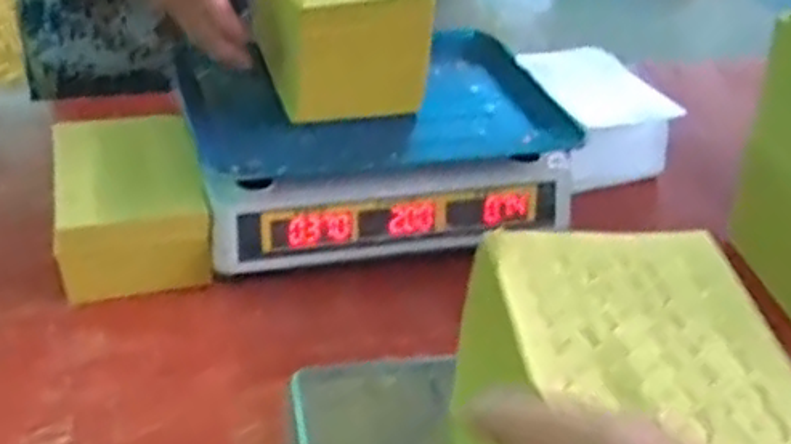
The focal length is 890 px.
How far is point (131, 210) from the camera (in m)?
0.72
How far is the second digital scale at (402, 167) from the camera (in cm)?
83.1
